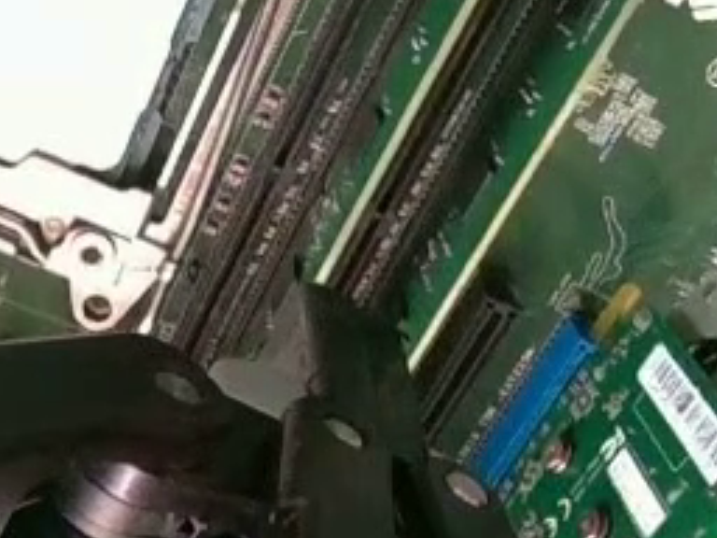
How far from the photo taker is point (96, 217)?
0.199 meters

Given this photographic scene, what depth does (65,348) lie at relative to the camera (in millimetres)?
112

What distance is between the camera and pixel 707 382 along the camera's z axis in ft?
0.582

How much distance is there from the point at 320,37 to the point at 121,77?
0.112 ft

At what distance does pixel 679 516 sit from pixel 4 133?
0.127m

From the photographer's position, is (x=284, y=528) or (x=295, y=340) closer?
(x=284, y=528)

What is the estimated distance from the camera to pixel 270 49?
194 mm

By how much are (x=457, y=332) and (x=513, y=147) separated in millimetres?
45

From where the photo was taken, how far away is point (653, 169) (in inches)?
8.32

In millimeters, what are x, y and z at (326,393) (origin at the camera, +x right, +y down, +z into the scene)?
(-4, 15, 132)

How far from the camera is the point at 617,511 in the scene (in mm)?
183

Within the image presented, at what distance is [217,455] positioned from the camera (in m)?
0.119

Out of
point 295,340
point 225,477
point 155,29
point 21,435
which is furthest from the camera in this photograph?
point 155,29

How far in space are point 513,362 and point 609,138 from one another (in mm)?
47

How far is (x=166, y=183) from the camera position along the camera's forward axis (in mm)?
199

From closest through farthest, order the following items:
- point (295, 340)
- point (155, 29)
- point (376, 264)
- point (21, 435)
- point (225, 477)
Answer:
point (21, 435)
point (225, 477)
point (295, 340)
point (155, 29)
point (376, 264)

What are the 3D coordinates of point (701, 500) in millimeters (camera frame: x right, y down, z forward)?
(51, 34, 166)

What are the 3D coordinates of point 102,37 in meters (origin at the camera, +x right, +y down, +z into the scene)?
(-0.042, -0.038, 0.186)

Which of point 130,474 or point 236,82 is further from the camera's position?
point 236,82

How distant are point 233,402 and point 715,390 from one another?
0.280ft

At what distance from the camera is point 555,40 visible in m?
0.185

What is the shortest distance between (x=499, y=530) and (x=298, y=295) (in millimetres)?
52

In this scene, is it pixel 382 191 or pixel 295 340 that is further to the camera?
pixel 382 191
